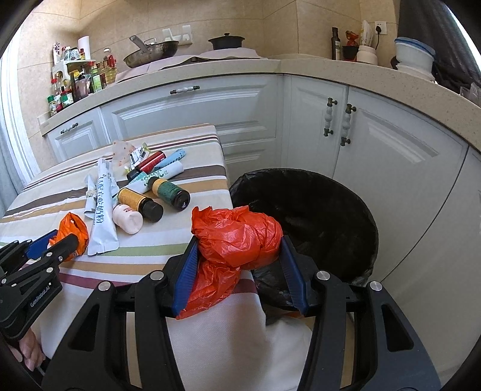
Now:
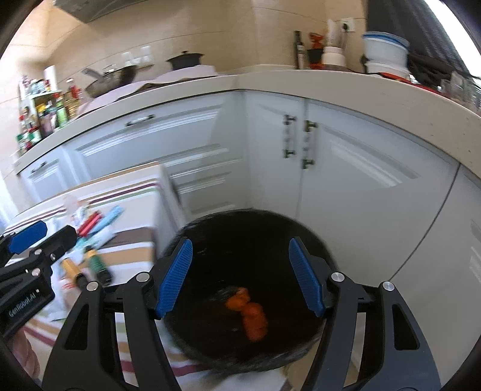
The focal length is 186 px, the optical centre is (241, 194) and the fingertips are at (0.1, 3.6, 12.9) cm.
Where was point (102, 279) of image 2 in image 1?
[179, 200]
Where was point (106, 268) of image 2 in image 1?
[183, 190]
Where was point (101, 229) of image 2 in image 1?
[165, 166]
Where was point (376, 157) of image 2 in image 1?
[405, 138]
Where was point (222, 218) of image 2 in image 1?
[276, 173]
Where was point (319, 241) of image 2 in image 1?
[359, 200]
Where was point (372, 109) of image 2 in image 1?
[405, 98]
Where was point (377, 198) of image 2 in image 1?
[405, 172]
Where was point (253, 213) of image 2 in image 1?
[302, 172]
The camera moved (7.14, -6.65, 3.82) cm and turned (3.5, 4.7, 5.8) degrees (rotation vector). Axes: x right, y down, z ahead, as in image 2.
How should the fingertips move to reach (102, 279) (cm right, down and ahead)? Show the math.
Match in image 1: (179, 200)
Lens distortion: too large to triangulate
Depth by eye ≈ 14.4 cm
Right of the camera ≈ -15.1 cm
Down from the camera ≈ 9.3 cm
From the fingertips = (right, down, depth) - fingertips = (-15.1, 9.3, 14.4) - (0.1, 3.6, 12.9) = (-15.2, 5.7, 1.5) cm
If I closed now, would that point be between the fingertips? no
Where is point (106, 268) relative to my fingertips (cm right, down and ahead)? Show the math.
Match in image 1: (183, 190)
Lens distortion: too large to triangulate
Depth by eye ≈ 15.2 cm
Right of the camera ≈ -14.8 cm
Down from the camera ≈ 8.2 cm
From the fingertips = (right, down, depth) - fingertips = (-14.8, 8.2, 15.2) - (0.1, 3.6, 12.9) = (-14.9, 4.6, 2.3) cm
If I closed now, would that point be between the fingertips? no
